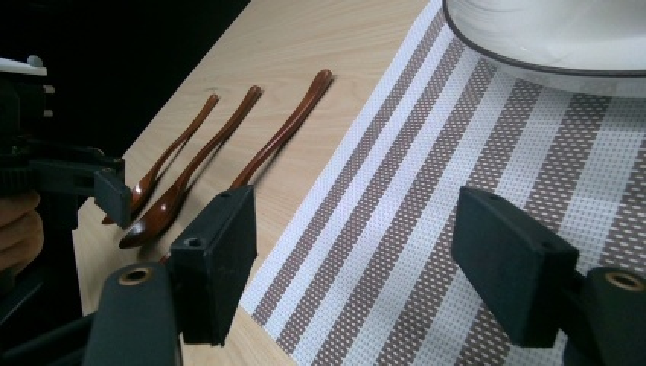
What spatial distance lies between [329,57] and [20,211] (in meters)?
0.245

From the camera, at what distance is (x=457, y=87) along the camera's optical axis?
6.32 inches

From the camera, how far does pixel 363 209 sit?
0.154 m

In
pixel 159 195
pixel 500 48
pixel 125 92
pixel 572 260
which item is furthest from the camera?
pixel 125 92

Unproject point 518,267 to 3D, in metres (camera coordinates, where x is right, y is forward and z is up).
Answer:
(0.040, 0.067, -0.017)

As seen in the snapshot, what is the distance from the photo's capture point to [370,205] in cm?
15.3

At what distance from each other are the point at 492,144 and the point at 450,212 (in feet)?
0.109

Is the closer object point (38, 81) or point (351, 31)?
point (38, 81)

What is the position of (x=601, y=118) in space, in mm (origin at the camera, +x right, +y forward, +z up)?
(94, 111, 22)

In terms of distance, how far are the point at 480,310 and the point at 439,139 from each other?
76 mm

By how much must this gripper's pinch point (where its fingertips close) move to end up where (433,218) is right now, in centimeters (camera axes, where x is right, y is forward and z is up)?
(3.4, 1.6, -0.7)

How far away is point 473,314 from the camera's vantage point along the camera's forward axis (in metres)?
0.101

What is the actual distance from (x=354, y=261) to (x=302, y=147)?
100mm

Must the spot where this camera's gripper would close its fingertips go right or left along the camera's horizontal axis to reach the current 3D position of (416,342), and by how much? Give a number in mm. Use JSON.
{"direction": "right", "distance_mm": 22}

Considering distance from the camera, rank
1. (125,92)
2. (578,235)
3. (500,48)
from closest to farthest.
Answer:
1. (578,235)
2. (500,48)
3. (125,92)

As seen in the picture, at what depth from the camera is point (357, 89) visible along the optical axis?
21.6 centimetres

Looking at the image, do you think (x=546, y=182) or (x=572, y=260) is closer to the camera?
(x=572, y=260)

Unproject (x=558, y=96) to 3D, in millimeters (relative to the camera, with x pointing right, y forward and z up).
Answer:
(90, 125, 33)

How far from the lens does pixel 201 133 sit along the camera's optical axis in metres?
0.363

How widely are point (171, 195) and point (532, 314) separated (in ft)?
0.899

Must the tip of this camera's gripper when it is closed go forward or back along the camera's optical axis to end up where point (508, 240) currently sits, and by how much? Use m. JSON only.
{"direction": "back", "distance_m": 0.042}

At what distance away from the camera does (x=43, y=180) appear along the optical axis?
0.216 metres

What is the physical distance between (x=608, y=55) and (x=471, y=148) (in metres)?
0.055

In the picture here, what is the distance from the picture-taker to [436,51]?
18.8 cm

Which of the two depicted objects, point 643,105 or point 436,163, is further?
point 436,163

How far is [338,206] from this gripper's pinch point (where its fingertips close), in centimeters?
5.3

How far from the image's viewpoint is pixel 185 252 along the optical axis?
0.210ft
